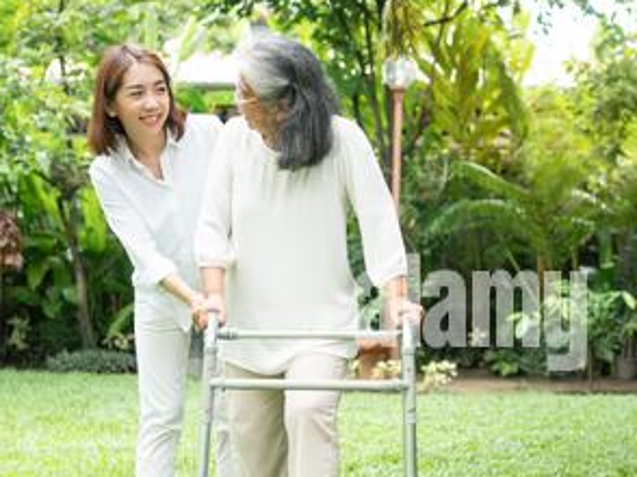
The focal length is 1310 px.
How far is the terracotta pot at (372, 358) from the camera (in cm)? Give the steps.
Edge pixels: (371, 339), (371, 378)
Actual size ~ 27.7 cm
Size in the image = 378 - 339 = 39 px
Depth = focal length * actual size / size in the image = 1310 * 27.7 / 39 = 930.4 cm
